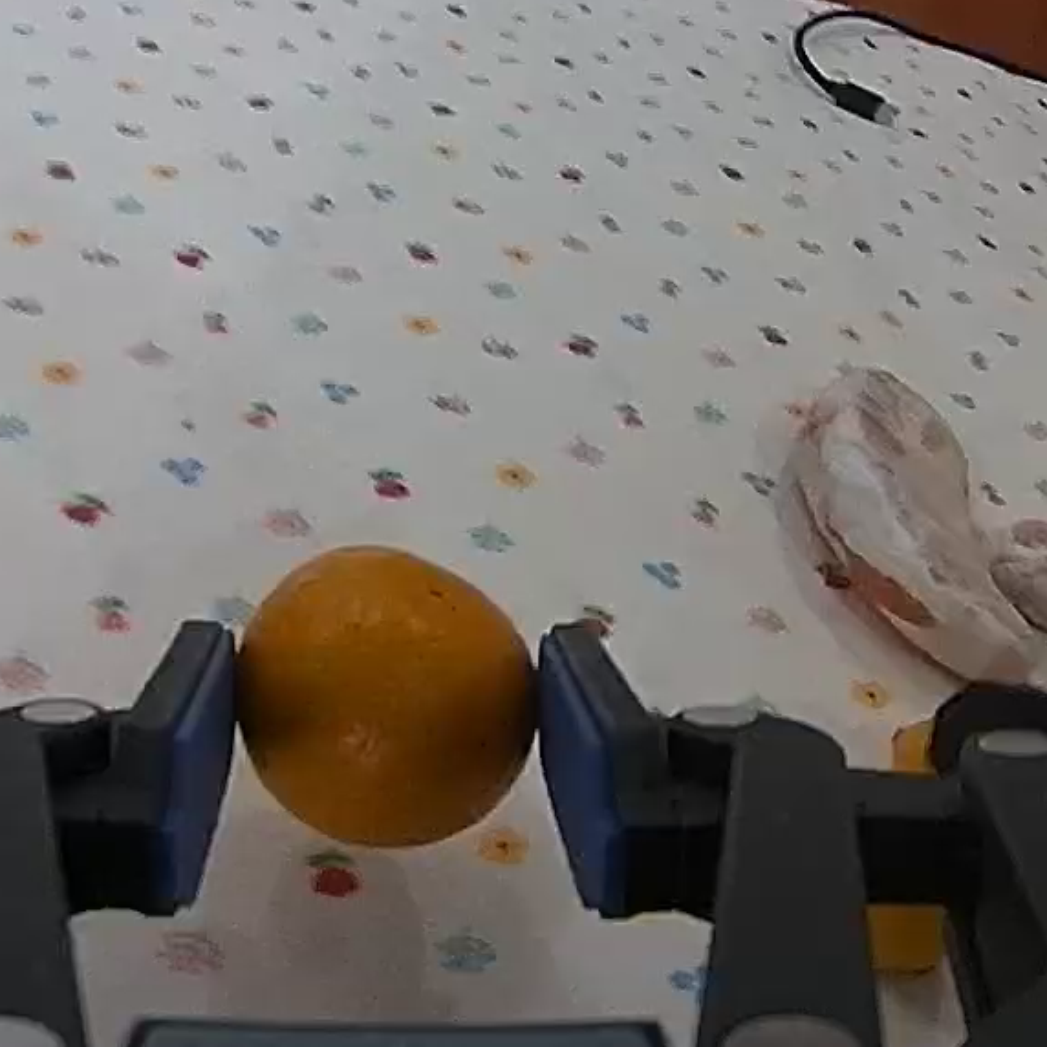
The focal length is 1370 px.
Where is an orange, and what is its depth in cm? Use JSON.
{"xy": [387, 696], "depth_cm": 13.7}
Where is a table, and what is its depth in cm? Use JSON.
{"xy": [227, 134], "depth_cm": 36.5}
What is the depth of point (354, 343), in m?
0.295
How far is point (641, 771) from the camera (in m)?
0.109
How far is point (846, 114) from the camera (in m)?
0.494
